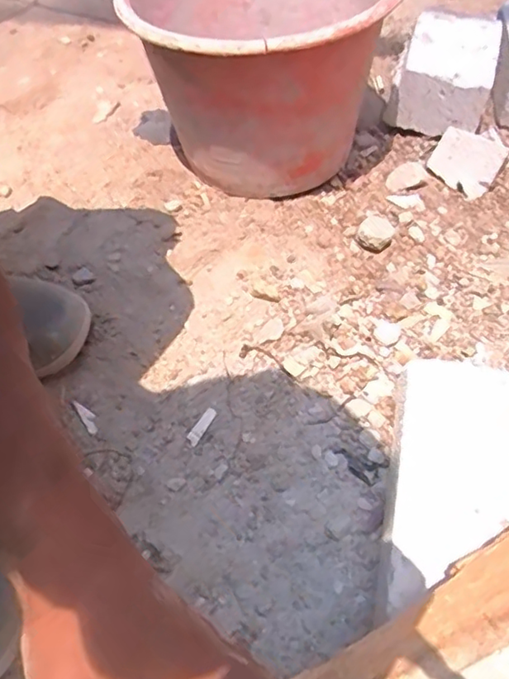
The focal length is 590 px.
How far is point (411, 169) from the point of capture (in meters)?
0.660

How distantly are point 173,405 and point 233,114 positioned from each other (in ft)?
0.904

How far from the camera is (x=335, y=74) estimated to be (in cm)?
50.4

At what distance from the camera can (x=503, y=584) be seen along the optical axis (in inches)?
12.50

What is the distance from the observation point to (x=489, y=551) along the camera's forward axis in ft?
1.083

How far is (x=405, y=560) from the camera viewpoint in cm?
36.6

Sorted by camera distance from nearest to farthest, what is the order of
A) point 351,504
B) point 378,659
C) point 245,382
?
1. point 378,659
2. point 351,504
3. point 245,382

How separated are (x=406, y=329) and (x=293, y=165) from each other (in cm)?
20.5

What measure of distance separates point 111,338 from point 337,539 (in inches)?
10.37

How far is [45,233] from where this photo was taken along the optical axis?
2.083 ft

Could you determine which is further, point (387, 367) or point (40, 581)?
point (387, 367)

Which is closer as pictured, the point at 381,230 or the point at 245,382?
the point at 245,382

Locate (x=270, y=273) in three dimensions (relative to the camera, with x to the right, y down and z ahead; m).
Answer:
(0.016, -0.067, 0.592)

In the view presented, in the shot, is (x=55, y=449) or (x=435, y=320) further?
(x=435, y=320)

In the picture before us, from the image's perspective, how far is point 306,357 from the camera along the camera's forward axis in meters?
0.531

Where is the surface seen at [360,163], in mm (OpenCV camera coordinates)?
(124, -205, 679)

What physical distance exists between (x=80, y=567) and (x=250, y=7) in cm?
66.5

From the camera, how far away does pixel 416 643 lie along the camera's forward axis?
304 mm

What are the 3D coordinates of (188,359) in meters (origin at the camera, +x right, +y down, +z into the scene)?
(-0.060, 0.018, 0.538)

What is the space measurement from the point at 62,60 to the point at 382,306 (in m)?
0.616

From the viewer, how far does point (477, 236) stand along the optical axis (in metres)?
0.611

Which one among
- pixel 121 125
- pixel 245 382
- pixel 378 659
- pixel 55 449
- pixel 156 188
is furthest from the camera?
pixel 121 125

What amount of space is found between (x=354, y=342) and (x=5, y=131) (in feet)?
1.748
